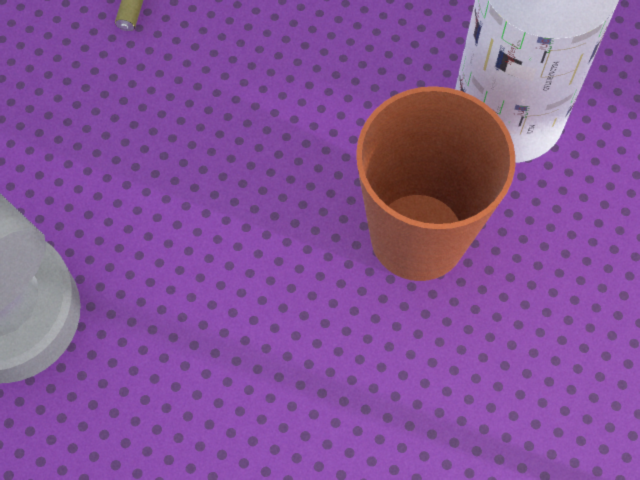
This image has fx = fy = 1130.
Query: Could you work out the distance between pixel (279, 302) and the cup near (431, 177) in mm?
Result: 124 mm
Query: how far is pixel (584, 95) from pixel (83, 42) in real life
(in mm)
Result: 344 mm
Query: Along the viewing direction, how far away is pixel (432, 249) in mm?
Result: 639 mm
